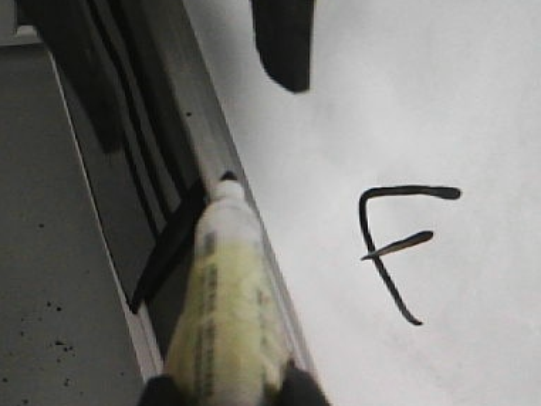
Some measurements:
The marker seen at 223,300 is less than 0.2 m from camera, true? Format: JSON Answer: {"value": true}
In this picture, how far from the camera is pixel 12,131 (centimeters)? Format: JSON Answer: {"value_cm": 118.5}
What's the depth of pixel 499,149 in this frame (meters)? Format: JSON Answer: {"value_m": 0.262}
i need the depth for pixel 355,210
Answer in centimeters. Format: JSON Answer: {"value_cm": 28.5}
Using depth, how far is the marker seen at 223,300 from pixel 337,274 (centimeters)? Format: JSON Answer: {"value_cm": 16.1}
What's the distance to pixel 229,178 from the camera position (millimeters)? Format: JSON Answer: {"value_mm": 210}
